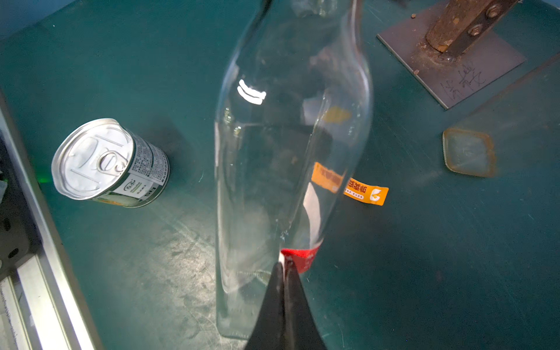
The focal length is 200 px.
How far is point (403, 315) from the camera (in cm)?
19.2
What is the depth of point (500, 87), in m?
0.267
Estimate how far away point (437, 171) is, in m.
0.235
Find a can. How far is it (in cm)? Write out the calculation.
Location: (121, 163)
Opposite edges: (105, 202), (117, 122)
Size in pixels = √((117 - 105)² + (202 - 122)²) = 81 px
Actual size ≈ 7.7 cm
Depth = focal length × actual size / size in pixels = 200 × 7.7 / 81 = 19.0 cm
